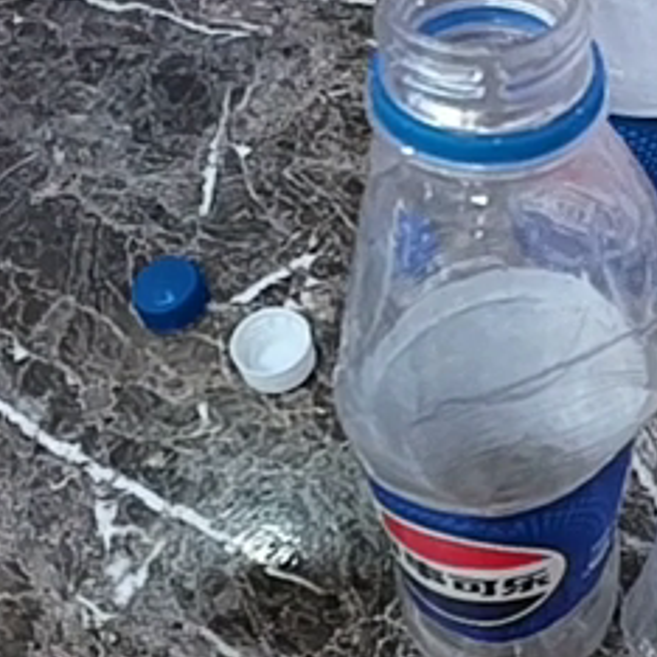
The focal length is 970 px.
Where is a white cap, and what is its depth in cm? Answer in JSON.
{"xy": [273, 341], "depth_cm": 36.6}
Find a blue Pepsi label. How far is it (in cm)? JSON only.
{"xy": [492, 579], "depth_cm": 19.8}
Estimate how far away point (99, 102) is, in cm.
48.3
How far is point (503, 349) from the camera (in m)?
0.134
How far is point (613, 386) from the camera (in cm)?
14.5
